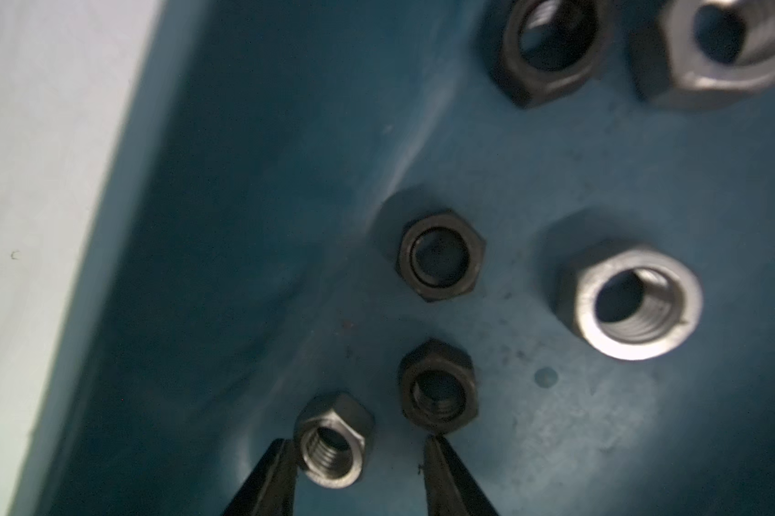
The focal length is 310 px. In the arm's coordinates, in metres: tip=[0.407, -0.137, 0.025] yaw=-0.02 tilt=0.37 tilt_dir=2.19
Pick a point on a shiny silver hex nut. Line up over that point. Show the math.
Shiny silver hex nut: at (682, 78)
Spot straight below the gripper: (351, 449)
Error right in the image ≈ 0.068 m
Error up in the image ≈ 0.091 m
Image right, in the arm's axes = (cos(yaw), sin(yaw)) = (cos(-0.02), sin(-0.02)) = (1.000, -0.020)
Image up, in the arm's axes = (-sin(yaw), cos(yaw)) = (0.020, 1.000)
Move = error right * image right + error up * image up = 0.068 * (1.000, -0.020) + 0.091 * (0.020, 1.000) = (0.070, 0.090) m
Goal = tip + move = (0.407, -0.137) + (0.070, 0.090) = (0.477, -0.047) m
Length of the move = sqrt(0.070^2 + 0.090^2) = 0.114 m
Already lined up (within 0.02 m)? 0.114 >= 0.02, so no
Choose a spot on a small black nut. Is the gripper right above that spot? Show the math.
Small black nut: at (538, 75)
Spot straight below the gripper: (351, 449)
Error right in the image ≈ 0.041 m
Error up in the image ≈ 0.093 m
Image right, in the arm's axes = (cos(yaw), sin(yaw)) = (cos(-0.02), sin(-0.02)) = (1.000, -0.020)
Image up, in the arm's axes = (-sin(yaw), cos(yaw)) = (0.020, 1.000)
Move = error right * image right + error up * image up = 0.041 * (1.000, -0.020) + 0.093 * (0.020, 1.000) = (0.043, 0.092) m
Goal = tip + move = (0.407, -0.137) + (0.043, 0.092) = (0.450, -0.045) m
Length of the move = sqrt(0.043^2 + 0.092^2) = 0.102 m
Lined up (within 0.02 m)? 0.102 >= 0.02, so no
